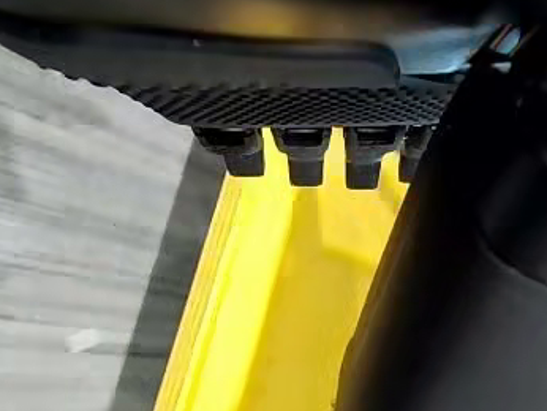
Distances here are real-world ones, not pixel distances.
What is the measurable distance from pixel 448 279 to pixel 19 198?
69.1 centimetres

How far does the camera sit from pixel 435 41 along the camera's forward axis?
0.058 meters

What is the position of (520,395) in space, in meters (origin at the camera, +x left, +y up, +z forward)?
(-0.036, -0.028, 0.065)

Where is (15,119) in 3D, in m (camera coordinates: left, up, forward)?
(0.318, 0.107, 0.650)

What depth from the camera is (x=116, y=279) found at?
75.9 cm

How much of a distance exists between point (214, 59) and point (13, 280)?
69.5 cm

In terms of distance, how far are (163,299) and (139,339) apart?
7.0 centimetres

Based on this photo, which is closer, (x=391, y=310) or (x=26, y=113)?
(x=391, y=310)

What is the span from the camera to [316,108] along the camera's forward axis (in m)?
0.093

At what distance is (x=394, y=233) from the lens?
0.078m

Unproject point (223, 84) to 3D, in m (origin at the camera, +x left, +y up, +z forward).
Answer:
(0.008, 0.019, 0.078)

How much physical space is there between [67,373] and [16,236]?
0.214 meters

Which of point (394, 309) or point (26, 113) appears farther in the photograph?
point (26, 113)

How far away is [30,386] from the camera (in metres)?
0.699

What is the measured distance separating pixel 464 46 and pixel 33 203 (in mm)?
701

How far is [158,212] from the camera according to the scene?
790 mm

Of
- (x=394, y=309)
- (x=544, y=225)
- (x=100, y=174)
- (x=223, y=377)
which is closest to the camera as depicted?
(x=544, y=225)

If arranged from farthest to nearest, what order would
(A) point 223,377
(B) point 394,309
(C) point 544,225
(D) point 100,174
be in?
(D) point 100,174
(A) point 223,377
(B) point 394,309
(C) point 544,225

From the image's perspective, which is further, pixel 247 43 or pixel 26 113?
pixel 26 113

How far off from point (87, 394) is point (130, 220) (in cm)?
26.7

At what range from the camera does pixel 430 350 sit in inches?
2.72

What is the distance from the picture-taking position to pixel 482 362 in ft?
0.211

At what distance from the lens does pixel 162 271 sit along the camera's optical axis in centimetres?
80.8
